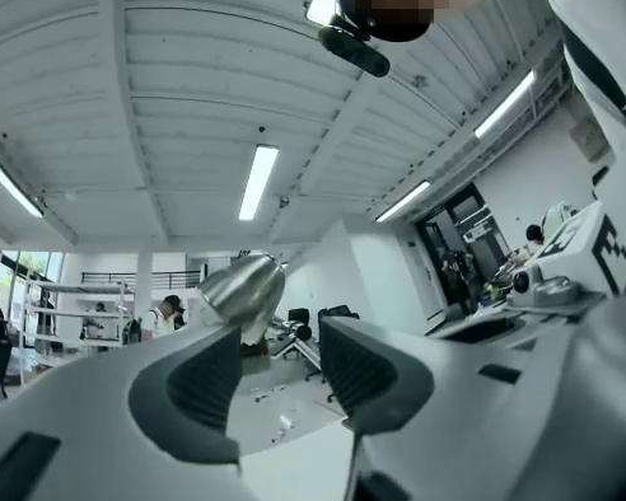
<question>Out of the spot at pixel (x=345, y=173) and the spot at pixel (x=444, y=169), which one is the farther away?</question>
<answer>The spot at pixel (x=444, y=169).</answer>
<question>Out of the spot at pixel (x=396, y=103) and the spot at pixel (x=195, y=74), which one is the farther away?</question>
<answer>The spot at pixel (x=396, y=103).</answer>
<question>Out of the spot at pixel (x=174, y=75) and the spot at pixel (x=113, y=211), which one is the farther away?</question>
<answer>The spot at pixel (x=113, y=211).</answer>
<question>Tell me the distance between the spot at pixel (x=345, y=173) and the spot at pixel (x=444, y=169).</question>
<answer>2.53 m.</answer>
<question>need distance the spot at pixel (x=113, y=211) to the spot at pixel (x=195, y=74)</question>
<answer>2.39 m.</answer>
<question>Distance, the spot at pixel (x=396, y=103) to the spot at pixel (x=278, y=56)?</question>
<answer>1.56 m.</answer>
